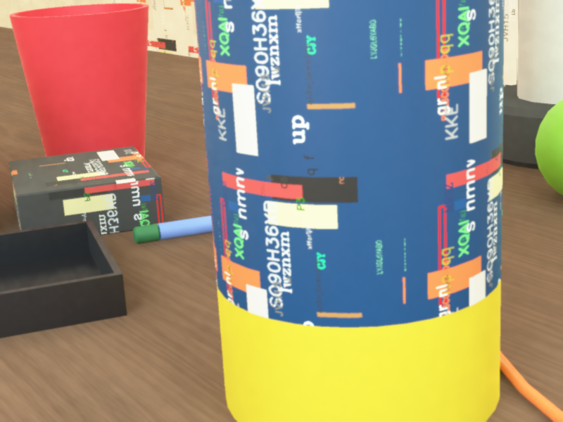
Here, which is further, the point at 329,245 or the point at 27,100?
the point at 27,100

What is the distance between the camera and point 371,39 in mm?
236

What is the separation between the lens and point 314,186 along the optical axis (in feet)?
0.816

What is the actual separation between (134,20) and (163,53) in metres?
0.622

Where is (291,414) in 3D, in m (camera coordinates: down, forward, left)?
(0.058, 0.273, -0.003)

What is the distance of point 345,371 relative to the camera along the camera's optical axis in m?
0.263

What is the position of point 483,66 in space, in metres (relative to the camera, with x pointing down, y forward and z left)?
(-0.038, 0.253, -0.053)

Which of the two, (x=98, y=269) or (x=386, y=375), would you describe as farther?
(x=98, y=269)

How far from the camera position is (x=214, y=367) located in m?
0.331

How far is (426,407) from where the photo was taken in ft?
0.881

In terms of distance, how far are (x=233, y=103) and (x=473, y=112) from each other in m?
0.064

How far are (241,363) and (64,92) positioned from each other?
31.7 centimetres

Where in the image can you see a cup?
(86,74)

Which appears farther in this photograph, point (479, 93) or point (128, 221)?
point (128, 221)

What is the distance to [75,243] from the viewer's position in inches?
17.53

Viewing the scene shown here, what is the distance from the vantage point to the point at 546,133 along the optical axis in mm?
478

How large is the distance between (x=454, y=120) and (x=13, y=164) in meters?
0.337

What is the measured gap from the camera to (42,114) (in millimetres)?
570
